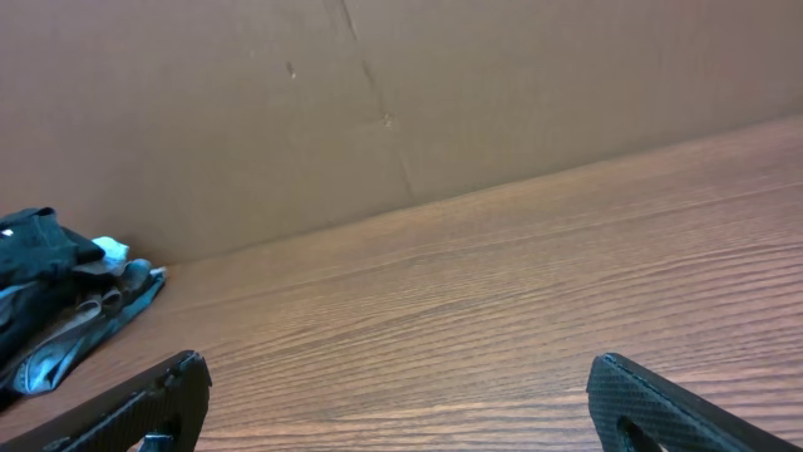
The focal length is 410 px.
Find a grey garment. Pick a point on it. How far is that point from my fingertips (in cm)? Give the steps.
Where the fingertips would meet: at (397, 374), depth ≈ 9.5 cm
Grey garment: at (90, 322), depth ≈ 54.2 cm
Ahead = object depth − fingertip depth = 54.2 − 9.5 = 44.7 cm
Right of the fingertips ≈ -41.2 cm
Down from the fingertips ≈ 9.6 cm
Distance = √(ahead² + right² + down²) = √(44.7² + (-41.2)² + 9.6²) = 61.5 cm
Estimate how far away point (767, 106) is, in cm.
54.3
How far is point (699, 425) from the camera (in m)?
0.062
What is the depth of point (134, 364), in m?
0.490
